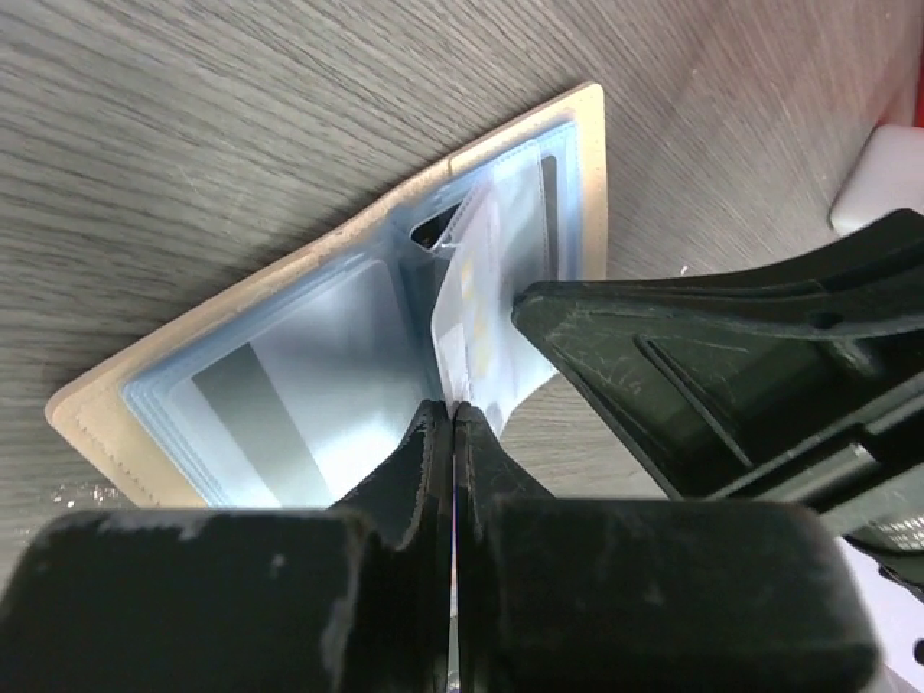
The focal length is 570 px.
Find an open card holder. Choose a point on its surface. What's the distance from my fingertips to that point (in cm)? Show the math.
Where the fingertips would meet: at (450, 419), depth ≈ 14.9 cm
Open card holder: at (260, 390), depth ≈ 13.3 cm
Ahead = object depth - fingertip depth = 13.3 - 14.9 = -1.6 cm
Right of the fingertips ≈ -4.4 cm
Down from the fingertips ≈ -0.9 cm
Distance = √(ahead² + right² + down²) = √((-1.6)² + (-4.4)² + (-0.9)²) = 4.8 cm
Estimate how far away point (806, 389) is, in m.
0.154
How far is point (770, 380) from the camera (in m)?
0.156
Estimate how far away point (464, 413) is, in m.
0.134
